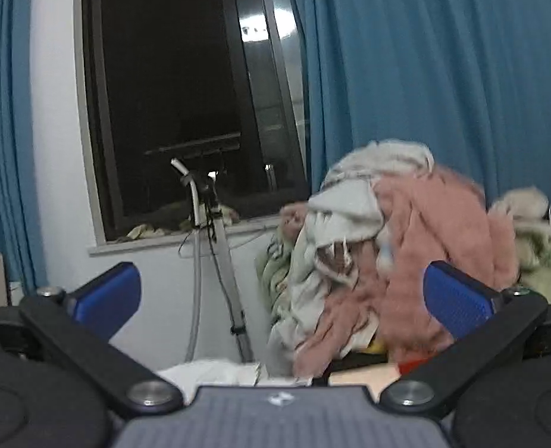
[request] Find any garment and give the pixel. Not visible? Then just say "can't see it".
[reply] [216, 372]
